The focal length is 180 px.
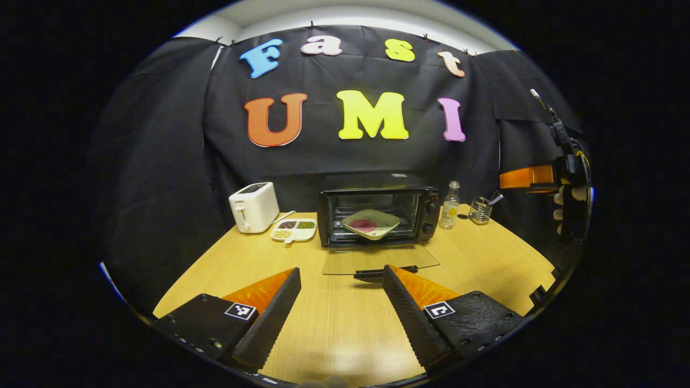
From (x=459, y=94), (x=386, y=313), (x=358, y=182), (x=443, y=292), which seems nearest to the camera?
(x=443, y=292)

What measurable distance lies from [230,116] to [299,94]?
1.121 ft

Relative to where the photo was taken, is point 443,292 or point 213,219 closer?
point 443,292

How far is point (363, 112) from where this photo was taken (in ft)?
2.22

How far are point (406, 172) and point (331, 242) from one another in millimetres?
510

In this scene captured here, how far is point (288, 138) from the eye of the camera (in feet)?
2.21

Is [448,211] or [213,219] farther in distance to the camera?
[213,219]

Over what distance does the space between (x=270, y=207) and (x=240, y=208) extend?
13.4 cm

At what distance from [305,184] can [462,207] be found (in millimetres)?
728

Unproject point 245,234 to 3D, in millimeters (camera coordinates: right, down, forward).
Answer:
(-344, 147, 518)

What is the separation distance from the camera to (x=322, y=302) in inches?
10.91

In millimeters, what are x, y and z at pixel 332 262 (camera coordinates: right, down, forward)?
(-29, 184, 403)

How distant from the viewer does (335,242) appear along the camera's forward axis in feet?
1.47

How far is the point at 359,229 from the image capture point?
1.469ft

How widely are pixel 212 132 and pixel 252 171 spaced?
1.005 feet

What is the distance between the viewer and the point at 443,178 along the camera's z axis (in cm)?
75.9

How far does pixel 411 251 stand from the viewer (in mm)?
425

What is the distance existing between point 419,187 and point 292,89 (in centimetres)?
71.0

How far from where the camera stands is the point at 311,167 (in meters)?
0.71

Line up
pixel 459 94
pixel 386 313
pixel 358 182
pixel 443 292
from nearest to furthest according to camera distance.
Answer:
pixel 443 292, pixel 386 313, pixel 358 182, pixel 459 94

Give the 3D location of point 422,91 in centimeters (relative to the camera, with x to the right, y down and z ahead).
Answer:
(40.4, -61.6, 65.1)

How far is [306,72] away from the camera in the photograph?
0.59m

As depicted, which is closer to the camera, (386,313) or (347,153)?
(386,313)
